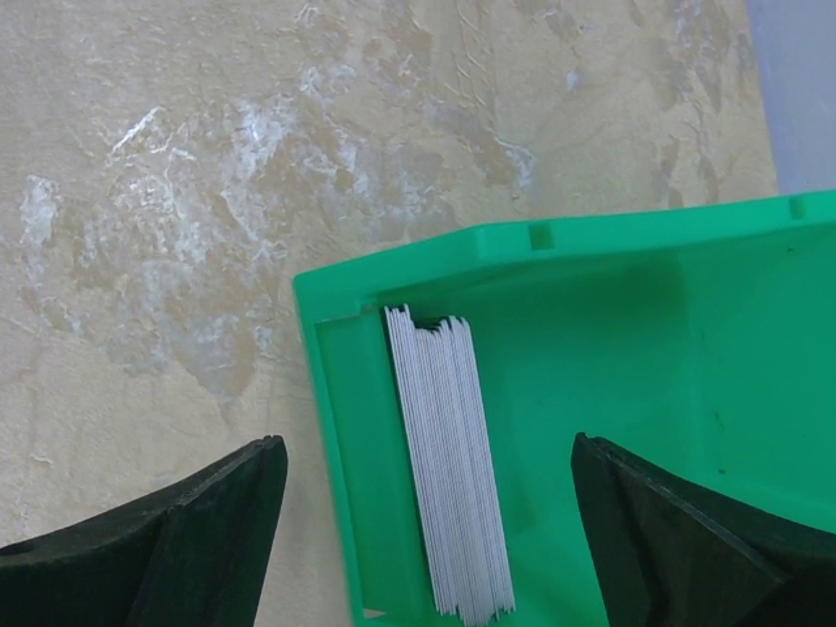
Q: Tell me the sideways offset of the green bin at (x=682, y=329) relative to the end effector.
Options: left: 11.1 cm | right: 11.1 cm
A: right: 11.1 cm
Q: In the approach direction, what's the distance between the fingertips and the green bin at (x=682, y=329)?
Options: 14.2 cm | 9.5 cm
A: 9.5 cm
